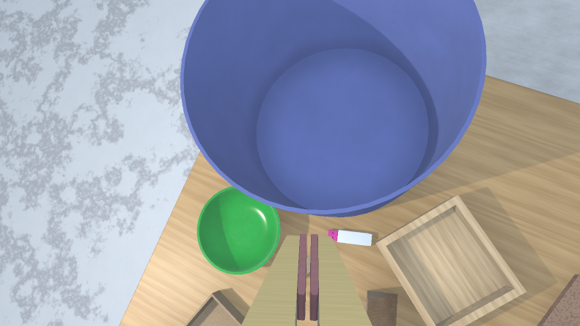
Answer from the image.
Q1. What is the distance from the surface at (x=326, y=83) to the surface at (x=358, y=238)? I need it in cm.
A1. 20.4

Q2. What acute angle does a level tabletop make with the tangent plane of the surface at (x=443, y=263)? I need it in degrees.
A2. 0

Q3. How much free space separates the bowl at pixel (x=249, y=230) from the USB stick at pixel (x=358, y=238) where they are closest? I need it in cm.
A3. 5.8

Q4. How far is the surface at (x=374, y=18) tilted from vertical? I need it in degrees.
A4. 1

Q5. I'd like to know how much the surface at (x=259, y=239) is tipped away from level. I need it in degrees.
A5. 1

